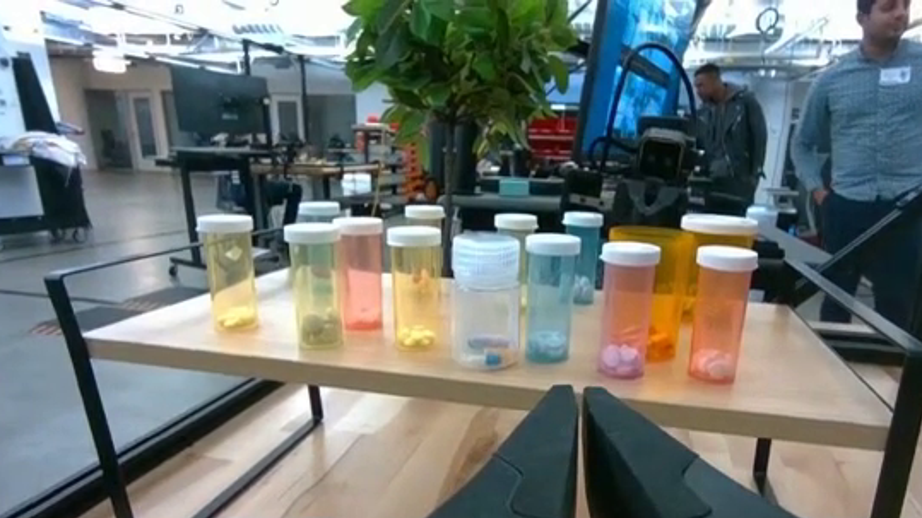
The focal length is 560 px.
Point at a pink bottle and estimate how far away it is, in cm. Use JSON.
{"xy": [630, 308], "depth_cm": 26.1}
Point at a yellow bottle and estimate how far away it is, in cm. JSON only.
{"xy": [226, 270], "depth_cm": 30.1}
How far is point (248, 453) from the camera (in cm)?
52.4
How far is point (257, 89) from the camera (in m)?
3.692
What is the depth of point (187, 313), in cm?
33.0
